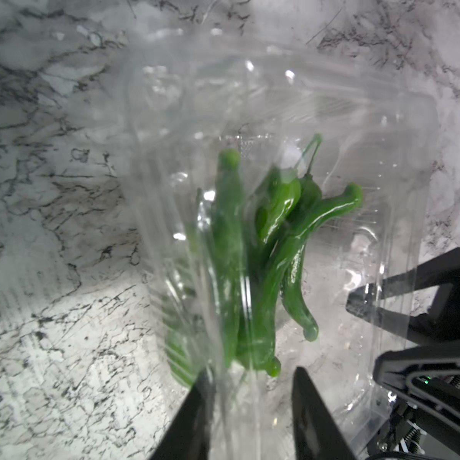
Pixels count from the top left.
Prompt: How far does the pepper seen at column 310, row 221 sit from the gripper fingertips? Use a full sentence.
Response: The separation between the fingertips and the pepper seen at column 310, row 221 measures 7.8cm.

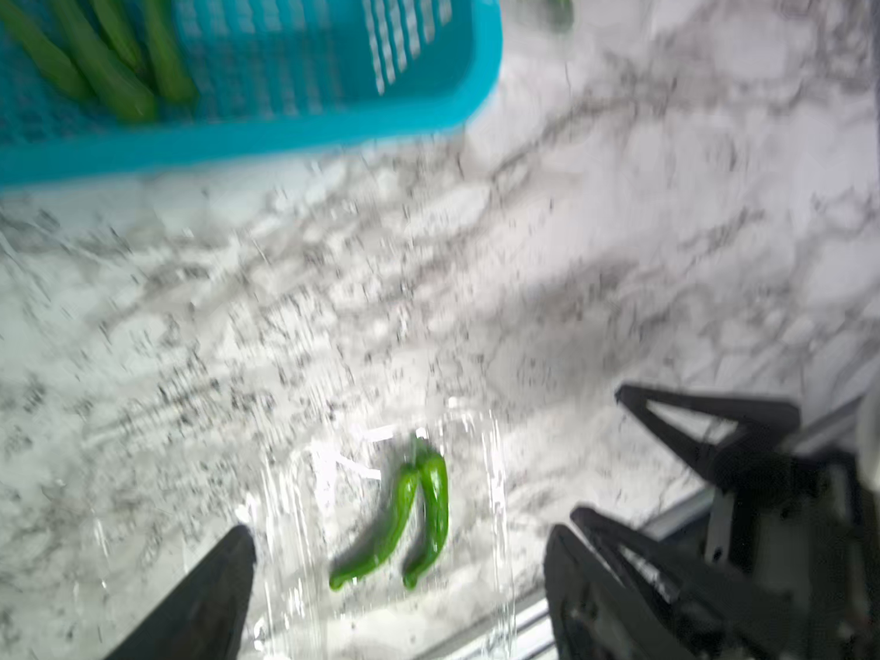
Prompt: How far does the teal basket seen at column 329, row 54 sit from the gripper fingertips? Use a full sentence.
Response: The separation between the fingertips and the teal basket measures 24.8cm.

